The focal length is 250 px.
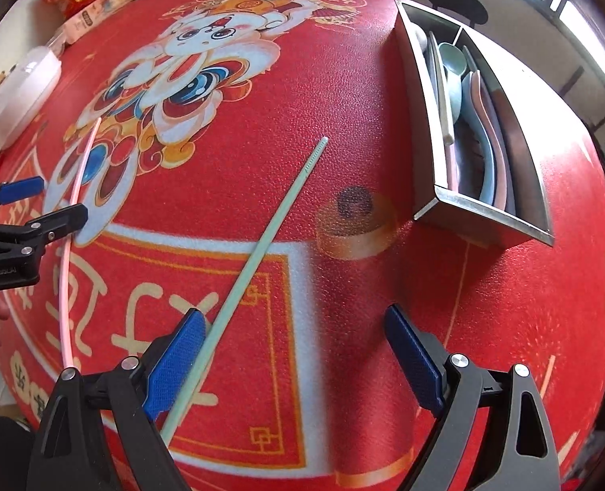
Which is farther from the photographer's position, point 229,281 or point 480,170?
point 480,170

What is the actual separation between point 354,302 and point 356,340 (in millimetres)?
19

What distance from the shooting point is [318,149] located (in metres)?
0.141

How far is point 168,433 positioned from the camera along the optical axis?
0.313 feet

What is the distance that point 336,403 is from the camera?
0.105m

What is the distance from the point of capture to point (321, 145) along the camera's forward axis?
0.142m

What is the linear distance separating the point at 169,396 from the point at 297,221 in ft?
0.333

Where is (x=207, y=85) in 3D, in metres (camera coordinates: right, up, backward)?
(-0.075, 0.129, -0.158)

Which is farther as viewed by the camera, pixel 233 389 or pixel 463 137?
pixel 463 137

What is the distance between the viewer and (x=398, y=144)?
0.144 metres

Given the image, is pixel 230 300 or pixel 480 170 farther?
pixel 480 170

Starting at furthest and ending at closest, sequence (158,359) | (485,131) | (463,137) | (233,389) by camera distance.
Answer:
(463,137) > (485,131) > (233,389) > (158,359)

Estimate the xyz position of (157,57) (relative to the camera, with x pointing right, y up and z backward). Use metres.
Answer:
(-0.156, 0.210, -0.177)

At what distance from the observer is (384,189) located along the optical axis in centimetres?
13.5

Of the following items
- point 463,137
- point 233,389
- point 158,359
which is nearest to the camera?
point 158,359

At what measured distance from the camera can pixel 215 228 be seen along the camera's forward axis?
0.127 metres

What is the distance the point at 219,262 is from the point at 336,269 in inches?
2.35

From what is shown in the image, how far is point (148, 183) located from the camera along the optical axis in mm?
135

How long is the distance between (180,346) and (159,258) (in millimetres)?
60

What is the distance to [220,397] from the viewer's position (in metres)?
0.104

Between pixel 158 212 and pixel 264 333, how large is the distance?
9.3 centimetres

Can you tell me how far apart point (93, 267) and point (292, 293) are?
0.132 m

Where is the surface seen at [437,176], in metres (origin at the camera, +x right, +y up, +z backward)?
(0.058, 0.030, -0.092)
